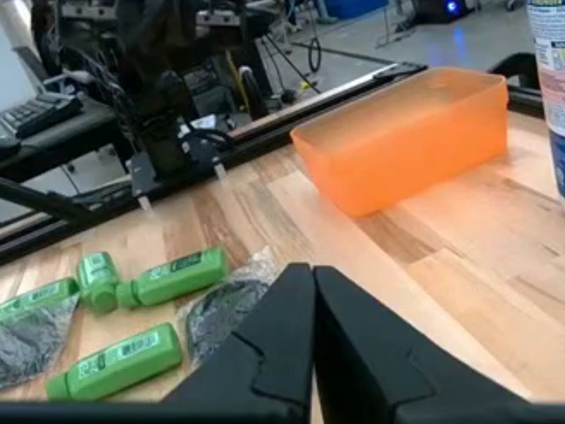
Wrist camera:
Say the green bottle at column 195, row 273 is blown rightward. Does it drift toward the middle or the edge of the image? the middle
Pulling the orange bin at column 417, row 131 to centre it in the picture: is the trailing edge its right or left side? right
